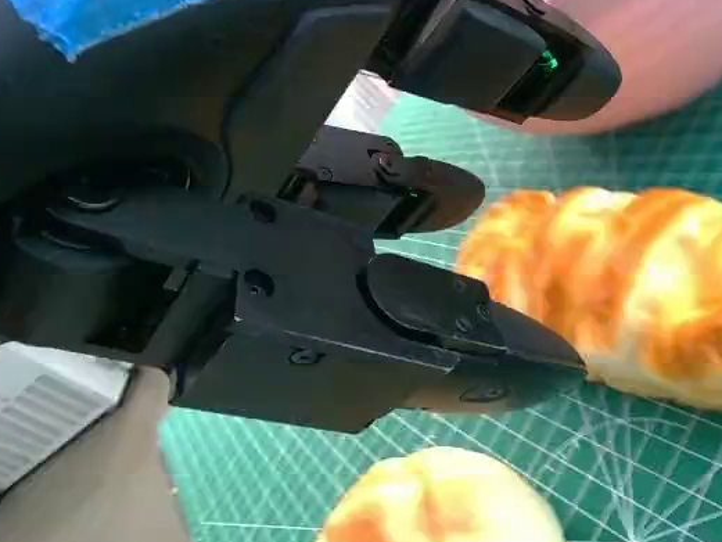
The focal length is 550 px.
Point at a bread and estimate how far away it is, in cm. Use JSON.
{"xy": [685, 295], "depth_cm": 13.3}
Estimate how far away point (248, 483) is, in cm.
28.3
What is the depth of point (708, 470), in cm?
13.9
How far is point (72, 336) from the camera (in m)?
0.065
